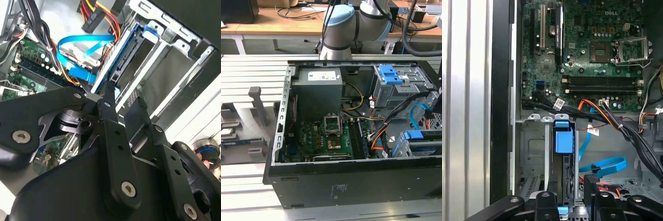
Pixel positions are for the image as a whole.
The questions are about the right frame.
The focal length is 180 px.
Roughly how far is the disk at (563, 147) from the spot at pixel (649, 178) in the actual scene? I need it in centimetres. Tell me briefly.
Answer: About 21.8 cm, straight-line.
What margin of depth does the spot at pixel (449, 60) have over the spot at pixel (536, 106)? I need it in centimetres. Answer in a sentence.
Answer: Depth difference is 6.9 cm.
Need depth of the disk at (563, 147) from the camera. I need it in centimetres. Tell me briefly.
Answer: 22.3 cm.
Which one is less deep in the scene, the spot at pixel (491, 60) or the spot at pixel (481, 153)? Tell me briefly.
Answer: Should be the spot at pixel (491, 60).
What is the distance between the camera and the spot at pixel (553, 167)? I need it in centimetres. Answer in a sentence.
Answer: Its depth is about 22.8 cm.
distance camera the spot at pixel (649, 178)
I need it in centimetres. Answer in a sentence.
Answer: Its depth is about 33.3 cm.
Distance from the spot at pixel (456, 212) to the spot at pixel (481, 153)? I need it in centimetres. Tell me briefly.
Answer: Close to 13.0 cm.
